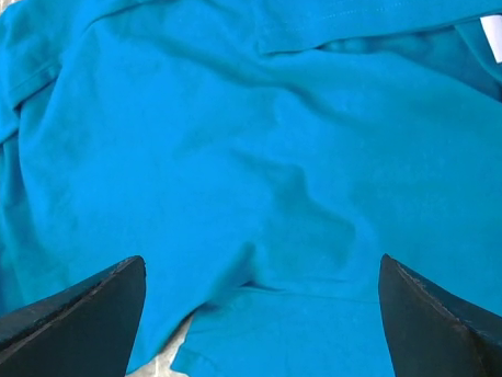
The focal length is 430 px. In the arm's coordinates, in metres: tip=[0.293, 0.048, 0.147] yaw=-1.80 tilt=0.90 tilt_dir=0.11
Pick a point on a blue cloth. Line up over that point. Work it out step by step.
Blue cloth: pixel (260, 123)
Going straight down, the gripper lands at: (353, 234)
Offset right in the image ≈ -0.063 m
Offset up in the image ≈ 0.074 m
Image right, in the arm's axes = (cos(yaw), sin(yaw)) = (cos(-1.80), sin(-1.80)) = (-0.227, -0.974)
Image up, in the arm's axes = (-sin(yaw), cos(yaw)) = (0.974, -0.227)
Move = offset right × image right + offset up × image up = -0.063 × (-0.227, -0.974) + 0.074 × (0.974, -0.227) = (0.086, 0.045) m
Goal = tip + move = (0.293, 0.048) + (0.086, 0.045) = (0.379, 0.093) m
Distance to move = √(0.086² + 0.045²) = 0.097 m
Lined up before moving (within 0.02 m)? 0.097 ≥ 0.02, so no
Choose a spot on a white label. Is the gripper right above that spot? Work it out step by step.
White label: pixel (493, 24)
Going straight down, the gripper lands at: (353, 234)
Offset right in the image ≈ 0.079 m
Offset up in the image ≈ 0.120 m
Image right, in the arm's axes = (cos(yaw), sin(yaw)) = (cos(-1.80), sin(-1.80)) = (-0.227, -0.974)
Image up, in the arm's axes = (-sin(yaw), cos(yaw)) = (0.974, -0.227)
Move = offset right × image right + offset up × image up = 0.079 × (-0.227, -0.974) + 0.120 × (0.974, -0.227) = (0.099, -0.104) m
Goal = tip + move = (0.293, 0.048) + (0.099, -0.104) = (0.392, -0.056) m
Distance to move = √(0.099² + (-0.104)²) = 0.144 m
Lined up (within 0.02 m)? 0.144 ≥ 0.02, so no
